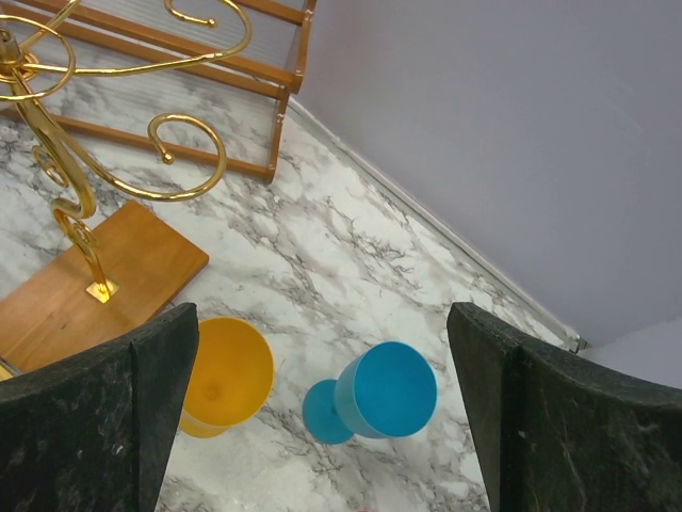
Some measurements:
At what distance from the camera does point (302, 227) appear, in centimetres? 60.9 cm, roughly.
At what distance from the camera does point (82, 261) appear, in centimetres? 46.1 cm, roughly.
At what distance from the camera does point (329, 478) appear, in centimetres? 47.2 cm, roughly.
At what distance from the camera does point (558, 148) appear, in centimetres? 53.7 cm, roughly.
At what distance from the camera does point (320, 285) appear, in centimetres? 57.7 cm, roughly.
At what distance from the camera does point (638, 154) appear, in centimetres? 49.0 cm, roughly.
